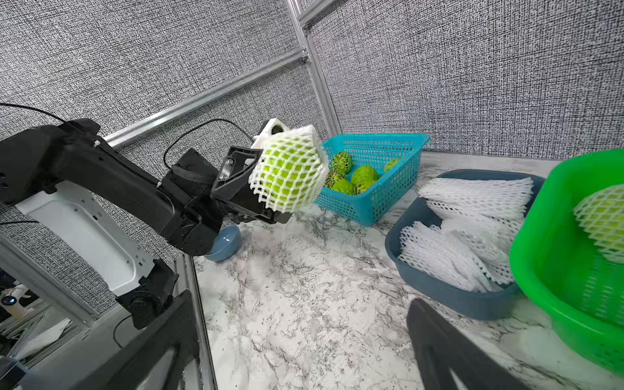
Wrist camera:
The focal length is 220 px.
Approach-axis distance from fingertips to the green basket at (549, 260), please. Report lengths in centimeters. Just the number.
12.7
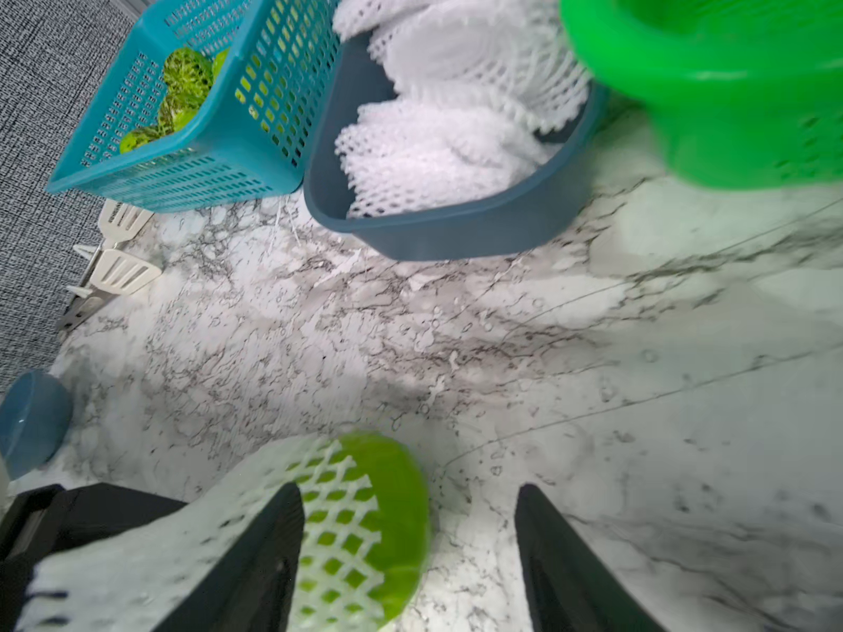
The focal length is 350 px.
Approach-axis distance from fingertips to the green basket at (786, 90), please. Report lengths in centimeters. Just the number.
3.5
